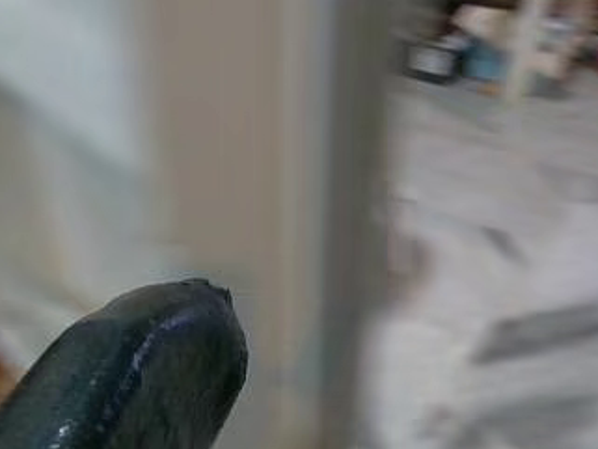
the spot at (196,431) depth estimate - 89 mm.
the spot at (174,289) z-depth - 93 mm.
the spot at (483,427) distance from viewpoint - 1036 mm.
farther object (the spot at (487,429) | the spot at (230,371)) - The spot at (487,429).
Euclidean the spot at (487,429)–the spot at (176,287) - 1020 mm.
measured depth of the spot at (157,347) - 79 mm.
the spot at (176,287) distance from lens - 94 mm.
